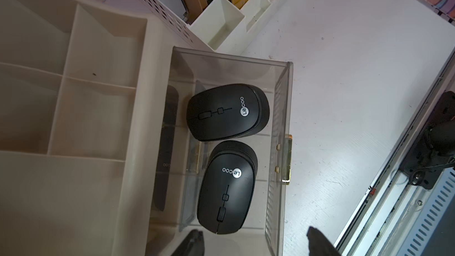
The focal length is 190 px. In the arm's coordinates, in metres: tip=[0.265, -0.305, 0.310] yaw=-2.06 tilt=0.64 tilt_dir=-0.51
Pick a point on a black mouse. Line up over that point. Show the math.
Black mouse: pixel (227, 185)
Where the gripper would land: (252, 201)
Error right in the picture ≈ -0.027 m
Error up in the picture ≈ 0.017 m
Picture right, in the arm's axes = (cos(yaw), sin(yaw)) = (cos(-2.06), sin(-2.06)) = (-0.470, -0.883)
Picture up, in the arm's axes = (-sin(yaw), cos(yaw)) = (0.883, -0.470)
Move = error right × picture right + error up × picture up = -0.027 × (-0.470, -0.883) + 0.017 × (0.883, -0.470) = (0.028, 0.016) m
Target = tip + move = (0.265, -0.305) + (0.028, 0.016) = (0.293, -0.289) m
Distance to move = √(0.028² + 0.016²) = 0.032 m
Lined up already (within 0.02 m)? 0.032 ≥ 0.02, so no
